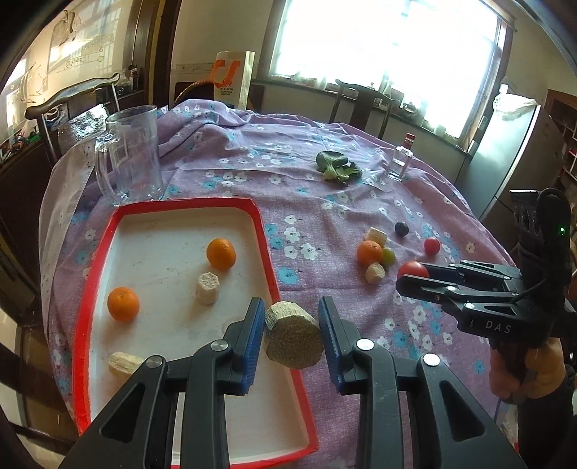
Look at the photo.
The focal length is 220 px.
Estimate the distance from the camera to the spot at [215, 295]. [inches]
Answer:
approx. 8.1 inches
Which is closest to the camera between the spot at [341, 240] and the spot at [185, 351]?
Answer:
the spot at [185, 351]
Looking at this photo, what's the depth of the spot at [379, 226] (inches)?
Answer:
approx. 14.7 inches
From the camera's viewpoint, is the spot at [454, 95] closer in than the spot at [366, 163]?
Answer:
nope
